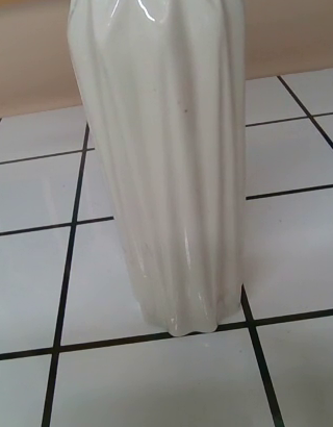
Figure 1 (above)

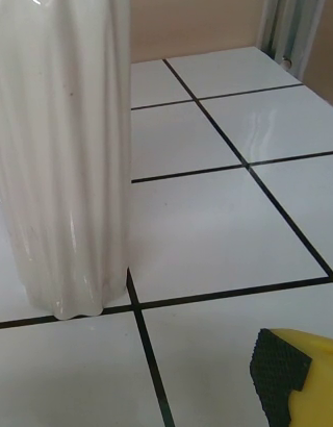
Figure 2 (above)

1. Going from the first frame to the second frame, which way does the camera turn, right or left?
right
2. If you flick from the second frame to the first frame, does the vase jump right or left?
right
